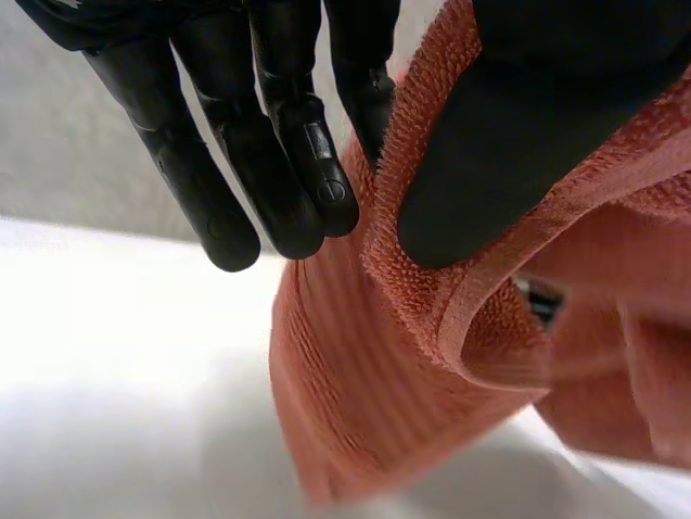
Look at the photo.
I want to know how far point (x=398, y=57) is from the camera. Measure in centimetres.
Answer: That's 72.7 cm.
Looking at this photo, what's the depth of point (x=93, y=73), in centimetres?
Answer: 53.3 cm or so.
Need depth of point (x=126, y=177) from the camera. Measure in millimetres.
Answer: Roughly 584 mm.
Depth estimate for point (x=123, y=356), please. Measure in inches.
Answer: Close to 10.6 in.
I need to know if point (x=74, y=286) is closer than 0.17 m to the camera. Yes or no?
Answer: No.
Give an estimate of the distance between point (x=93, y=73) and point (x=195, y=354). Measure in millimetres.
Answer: Estimated: 437 mm.
